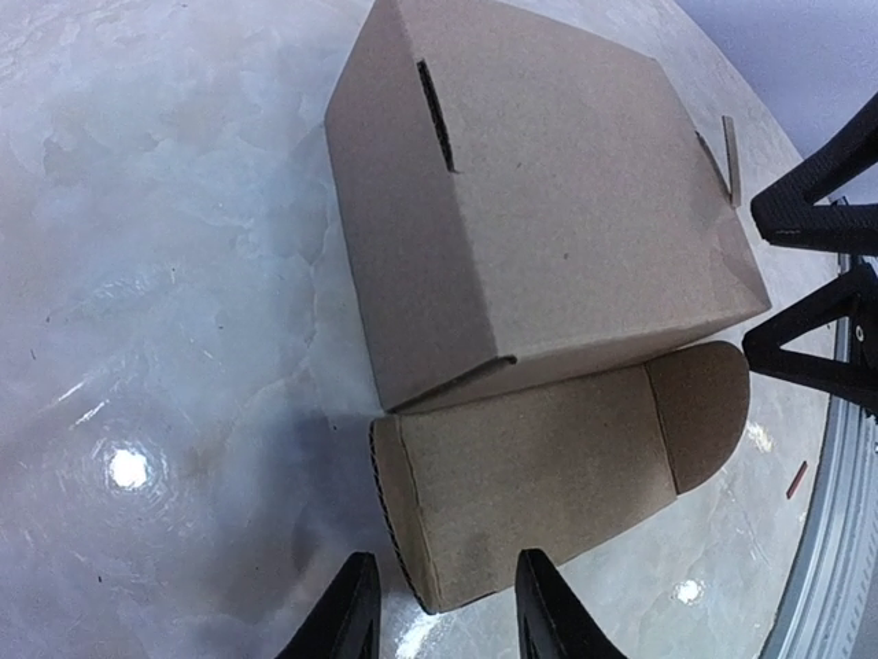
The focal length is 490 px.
Give the horizontal offset in the image from the fingertips to the cardboard near (553,467). I need it in centimeters.
3.4 to the right
For alignment with the paper box near (543,232), what lateral step should the arm take (centimeters)?
1.9 to the right
In the direction the gripper is pointing, how far off is the paper box near (543,232) (centimeters)?
2.8
